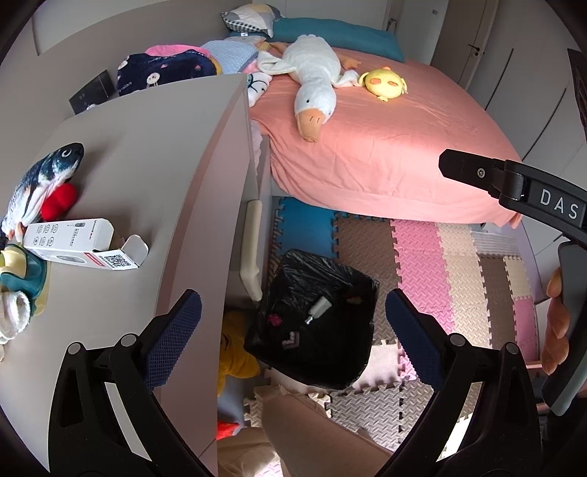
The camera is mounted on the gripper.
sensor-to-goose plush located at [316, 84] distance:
64.0 cm
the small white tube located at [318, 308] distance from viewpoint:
79.4 cm
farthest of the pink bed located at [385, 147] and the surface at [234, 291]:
the pink bed located at [385, 147]
